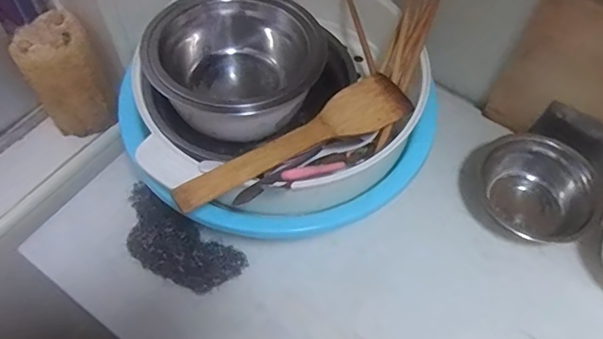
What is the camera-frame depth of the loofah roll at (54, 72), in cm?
57.8
